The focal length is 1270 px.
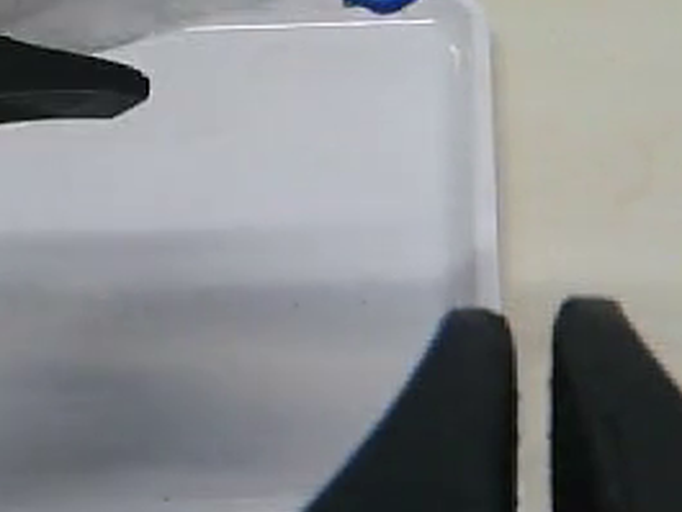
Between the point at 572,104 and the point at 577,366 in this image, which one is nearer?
the point at 577,366

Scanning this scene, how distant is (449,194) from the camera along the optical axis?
0.439 meters

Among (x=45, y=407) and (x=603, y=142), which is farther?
(x=603, y=142)

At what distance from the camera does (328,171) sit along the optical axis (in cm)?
45.4

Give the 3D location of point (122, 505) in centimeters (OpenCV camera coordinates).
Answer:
(-5.6, 6.4, 35.3)

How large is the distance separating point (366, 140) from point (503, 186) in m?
0.058

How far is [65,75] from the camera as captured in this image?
0.274m

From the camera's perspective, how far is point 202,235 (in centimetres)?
43.3

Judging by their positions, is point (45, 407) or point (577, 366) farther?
point (45, 407)

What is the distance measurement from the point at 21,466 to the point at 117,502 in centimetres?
3.1

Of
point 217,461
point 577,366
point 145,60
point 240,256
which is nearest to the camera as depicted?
point 577,366

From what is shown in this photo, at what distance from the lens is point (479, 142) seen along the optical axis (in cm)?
44.7

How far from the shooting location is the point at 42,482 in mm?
363

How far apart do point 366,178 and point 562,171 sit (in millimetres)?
69

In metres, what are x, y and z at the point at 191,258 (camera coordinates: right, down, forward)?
(-0.048, 0.000, 0.425)

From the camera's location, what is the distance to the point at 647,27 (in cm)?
51.0

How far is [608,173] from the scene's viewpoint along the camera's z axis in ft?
1.437

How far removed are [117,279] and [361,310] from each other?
8.0cm

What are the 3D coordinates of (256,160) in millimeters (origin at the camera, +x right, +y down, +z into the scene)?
(-31, -34, 462)

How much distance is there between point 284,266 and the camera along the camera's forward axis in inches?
16.51

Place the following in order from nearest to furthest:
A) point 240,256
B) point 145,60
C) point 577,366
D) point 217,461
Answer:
1. point 577,366
2. point 217,461
3. point 240,256
4. point 145,60

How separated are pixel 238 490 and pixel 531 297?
0.107m
